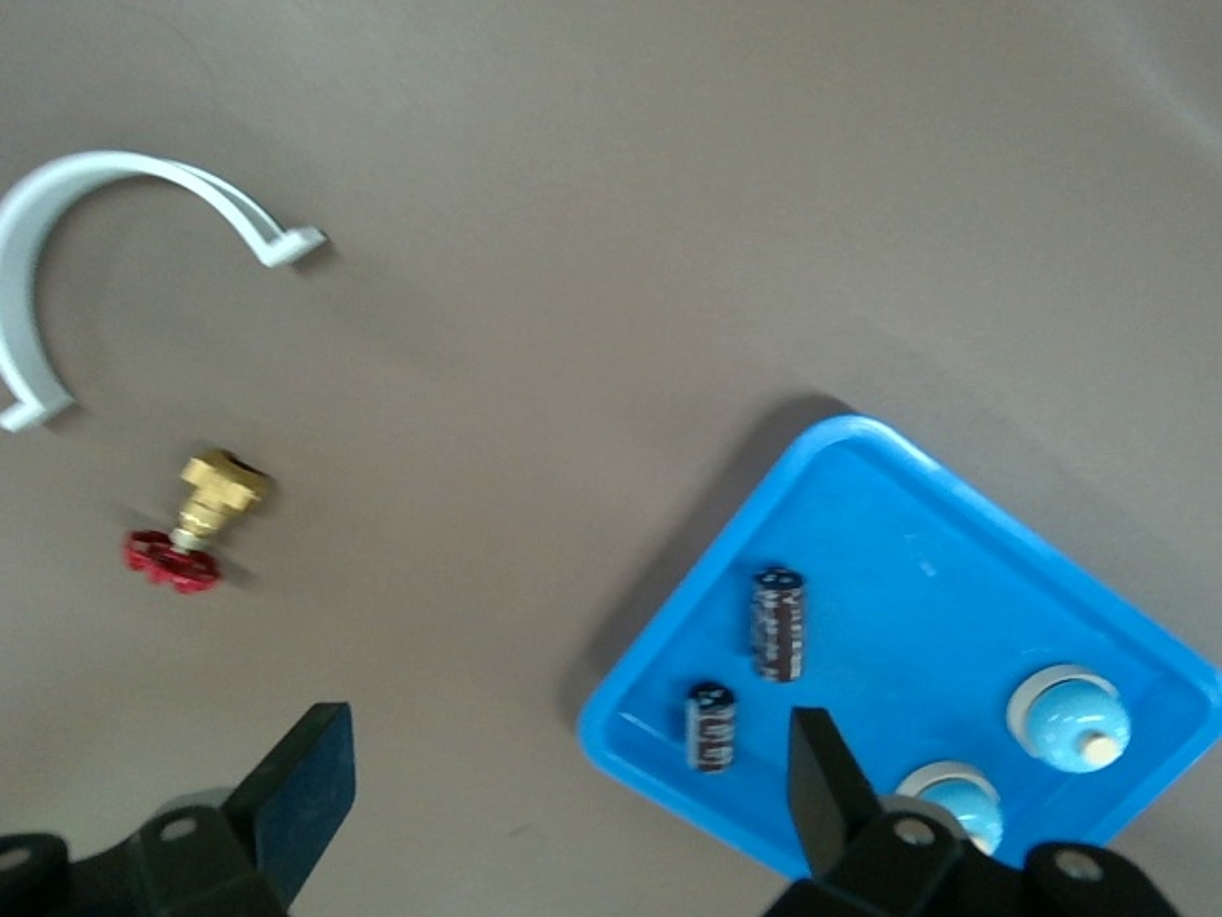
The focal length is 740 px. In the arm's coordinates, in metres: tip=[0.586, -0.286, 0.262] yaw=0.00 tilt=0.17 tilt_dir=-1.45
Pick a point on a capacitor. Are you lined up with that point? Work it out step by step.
Capacitor: pixel (778, 600)
Going straight down, the gripper lands at: (588, 455)
Offset right in the picture ≈ 0.104 m
Offset up in the picture ≈ -0.079 m
Picture right, in the arm's axes = (cos(yaw), sin(yaw)) = (cos(0.00), sin(0.00)) = (1.000, 0.000)
Picture up, in the arm's axes = (-sin(yaw), cos(yaw)) = (0.000, 1.000)
Move = offset right · picture right + offset up · picture up = 0.104 · (1.000, 0.000) + (-0.079) · (0.000, 1.000) = (0.104, -0.079) m
Target = tip + move = (0.586, -0.286) + (0.104, -0.079) = (0.690, -0.365) m
Distance to move = √(0.104² + (-0.079)²) = 0.131 m
Lined up (within 0.02 m)? 0.131 ≥ 0.02, so no
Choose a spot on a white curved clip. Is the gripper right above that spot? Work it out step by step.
White curved clip: pixel (41, 199)
Going straight down, the gripper lands at: (588, 455)
Offset right in the picture ≈ -0.268 m
Offset up in the picture ≈ 0.143 m
Picture right, in the arm's axes = (cos(yaw), sin(yaw)) = (cos(0.00), sin(0.00)) = (1.000, 0.000)
Picture up, in the arm's axes = (-sin(yaw), cos(yaw)) = (0.000, 1.000)
Move = offset right · picture right + offset up · picture up = -0.268 · (1.000, 0.000) + 0.143 · (0.000, 1.000) = (-0.268, 0.143) m
Target = tip + move = (0.586, -0.286) + (-0.268, 0.143) = (0.318, -0.143) m
Distance to move = √((-0.268)² + 0.143²) = 0.304 m
Lined up (within 0.02 m)? 0.304 ≥ 0.02, so no
